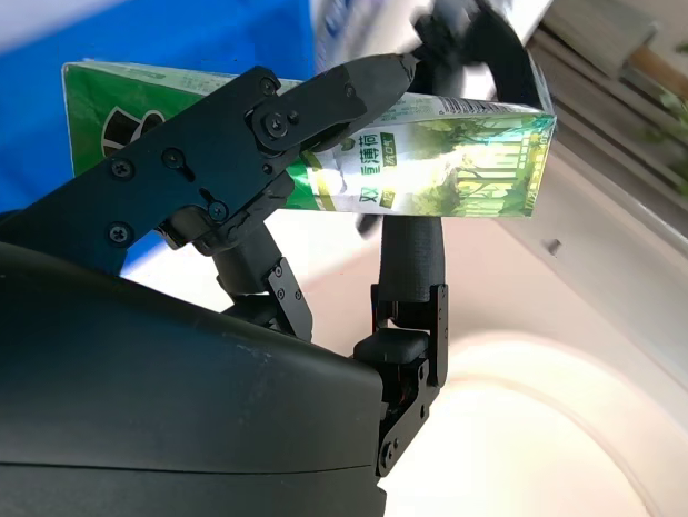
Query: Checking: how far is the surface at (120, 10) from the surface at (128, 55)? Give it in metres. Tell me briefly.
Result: The distance of the surface at (120, 10) from the surface at (128, 55) is about 0.028 metres.
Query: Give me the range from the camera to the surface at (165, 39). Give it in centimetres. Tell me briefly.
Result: Seen from the camera, the surface at (165, 39) lies at a depth of 27.4 centimetres.
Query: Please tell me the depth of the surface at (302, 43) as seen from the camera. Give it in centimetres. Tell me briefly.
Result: The z-distance from the camera to the surface at (302, 43) is 31.3 centimetres.
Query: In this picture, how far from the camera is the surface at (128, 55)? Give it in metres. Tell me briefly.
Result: The surface at (128, 55) is at a depth of 0.270 metres.
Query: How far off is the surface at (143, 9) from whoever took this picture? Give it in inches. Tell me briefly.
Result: The surface at (143, 9) appears at a camera distance of 10.8 inches.
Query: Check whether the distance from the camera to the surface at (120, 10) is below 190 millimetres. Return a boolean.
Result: false
